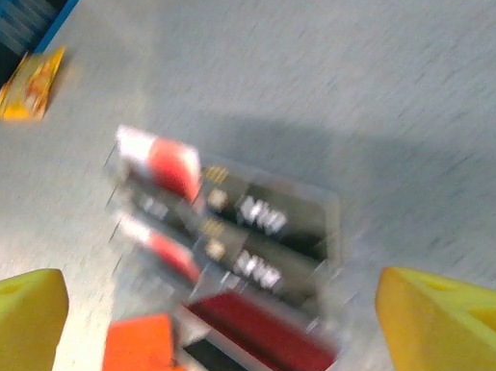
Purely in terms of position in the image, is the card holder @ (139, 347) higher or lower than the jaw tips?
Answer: Lower
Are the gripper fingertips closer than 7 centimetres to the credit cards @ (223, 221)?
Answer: No
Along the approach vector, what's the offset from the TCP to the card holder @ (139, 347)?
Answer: 12.4 centimetres
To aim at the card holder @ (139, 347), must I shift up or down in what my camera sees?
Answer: Down
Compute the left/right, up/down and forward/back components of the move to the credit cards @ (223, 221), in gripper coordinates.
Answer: Right 0.3 centimetres, down 6.7 centimetres, forward 11.5 centimetres
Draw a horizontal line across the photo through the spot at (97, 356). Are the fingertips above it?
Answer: Yes
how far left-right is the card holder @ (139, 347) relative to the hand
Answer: Left 6.1 centimetres
